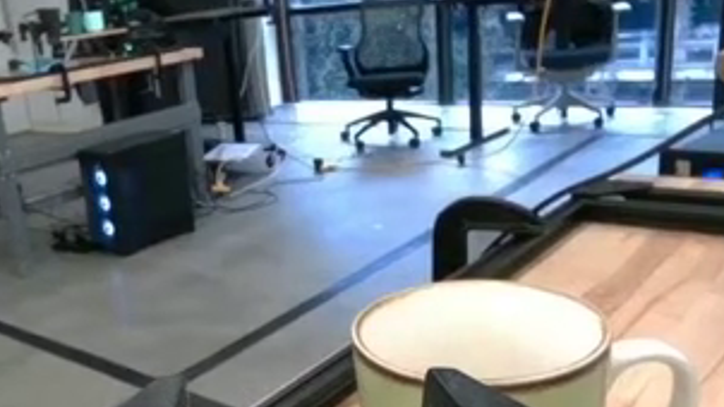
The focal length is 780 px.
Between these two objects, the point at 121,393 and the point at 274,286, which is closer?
the point at 121,393

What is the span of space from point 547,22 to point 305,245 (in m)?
1.950

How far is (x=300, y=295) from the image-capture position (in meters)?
2.765

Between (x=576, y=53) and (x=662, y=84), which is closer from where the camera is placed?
(x=576, y=53)

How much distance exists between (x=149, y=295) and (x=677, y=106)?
334.8 cm

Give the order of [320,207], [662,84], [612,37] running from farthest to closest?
[662,84] → [612,37] → [320,207]

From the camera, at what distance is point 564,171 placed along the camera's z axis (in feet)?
13.489

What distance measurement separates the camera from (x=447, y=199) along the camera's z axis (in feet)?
12.505

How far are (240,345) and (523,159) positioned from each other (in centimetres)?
248.9

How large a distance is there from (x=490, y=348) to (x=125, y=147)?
315.3 centimetres

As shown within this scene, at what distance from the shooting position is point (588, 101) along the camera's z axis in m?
4.885

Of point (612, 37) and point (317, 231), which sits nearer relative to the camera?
point (317, 231)

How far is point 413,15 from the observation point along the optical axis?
492.1 cm

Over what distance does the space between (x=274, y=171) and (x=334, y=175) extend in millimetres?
403

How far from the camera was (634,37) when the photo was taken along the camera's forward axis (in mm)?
4825

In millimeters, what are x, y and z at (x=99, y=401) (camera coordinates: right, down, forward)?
(-750, 565, 2099)

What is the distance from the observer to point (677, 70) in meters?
4.770

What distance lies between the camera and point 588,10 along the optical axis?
442.2 cm

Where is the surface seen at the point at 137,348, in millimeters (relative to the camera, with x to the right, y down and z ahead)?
(-731, 472, 2427)

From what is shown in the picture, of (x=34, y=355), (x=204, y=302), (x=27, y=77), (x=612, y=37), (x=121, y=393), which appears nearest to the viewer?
(x=121, y=393)

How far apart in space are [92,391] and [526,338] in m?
2.100

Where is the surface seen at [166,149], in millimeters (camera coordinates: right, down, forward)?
(-870, -239, 3380)

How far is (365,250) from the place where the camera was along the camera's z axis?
126.23 inches
